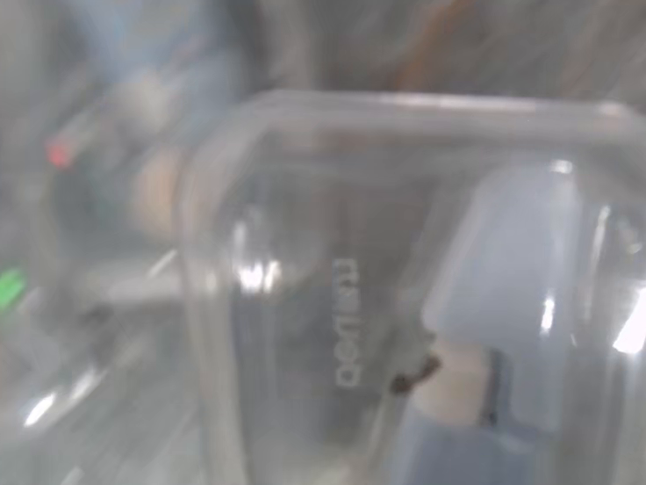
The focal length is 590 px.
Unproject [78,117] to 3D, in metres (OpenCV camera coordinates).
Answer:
(-0.036, -0.017, 0.101)

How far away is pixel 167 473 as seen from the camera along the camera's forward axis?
0.394ft

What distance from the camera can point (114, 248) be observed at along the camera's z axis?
10.7 centimetres

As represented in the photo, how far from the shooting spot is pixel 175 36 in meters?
0.095

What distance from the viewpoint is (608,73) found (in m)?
0.082

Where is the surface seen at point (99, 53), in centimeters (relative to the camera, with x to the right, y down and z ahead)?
(-3.1, -2.5, 9.8)

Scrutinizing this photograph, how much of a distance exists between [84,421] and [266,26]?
7.8 centimetres

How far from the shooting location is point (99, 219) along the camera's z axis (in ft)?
0.347

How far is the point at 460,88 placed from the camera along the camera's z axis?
88mm

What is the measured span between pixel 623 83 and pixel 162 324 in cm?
8.4

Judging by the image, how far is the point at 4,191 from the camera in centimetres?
10.7

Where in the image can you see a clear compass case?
[440, 394]

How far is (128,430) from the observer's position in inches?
4.71
